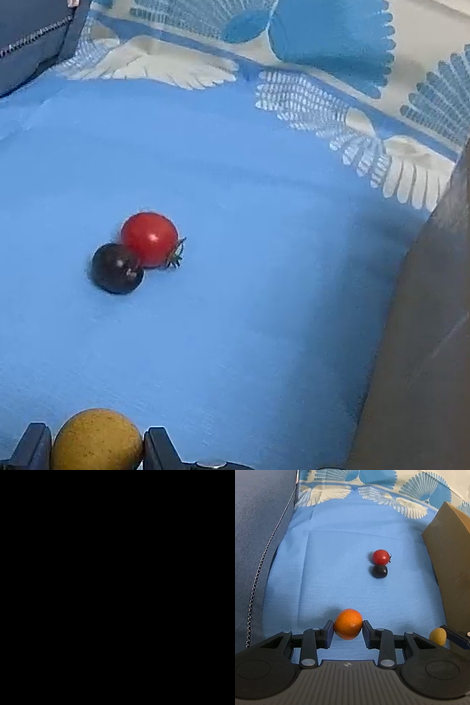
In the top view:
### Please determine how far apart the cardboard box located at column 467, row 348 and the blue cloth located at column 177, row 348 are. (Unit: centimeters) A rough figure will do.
I get 15 centimeters.

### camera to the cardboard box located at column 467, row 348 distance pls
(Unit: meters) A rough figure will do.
Roughly 0.18 meters.

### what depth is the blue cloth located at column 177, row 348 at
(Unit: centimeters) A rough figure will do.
Roughly 27 centimeters.

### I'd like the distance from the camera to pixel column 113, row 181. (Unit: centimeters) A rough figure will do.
I'd say 36 centimeters.

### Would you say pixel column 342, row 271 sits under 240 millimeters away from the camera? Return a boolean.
False

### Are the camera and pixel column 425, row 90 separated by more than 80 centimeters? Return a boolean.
False

